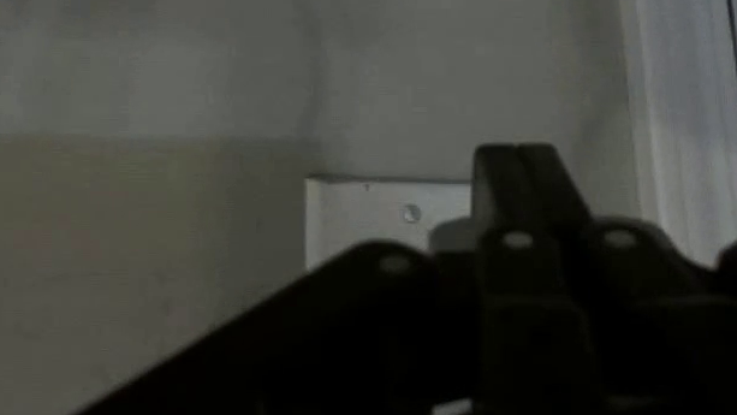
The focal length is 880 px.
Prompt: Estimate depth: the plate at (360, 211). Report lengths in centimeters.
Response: The depth is 32.8 cm.

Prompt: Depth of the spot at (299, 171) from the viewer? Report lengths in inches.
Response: It's roughly 12.7 in from the lens.

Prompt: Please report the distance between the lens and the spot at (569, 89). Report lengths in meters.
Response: 0.371 m, roughly.

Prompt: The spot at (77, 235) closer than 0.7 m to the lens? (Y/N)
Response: Y

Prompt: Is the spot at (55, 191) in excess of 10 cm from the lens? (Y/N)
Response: Y

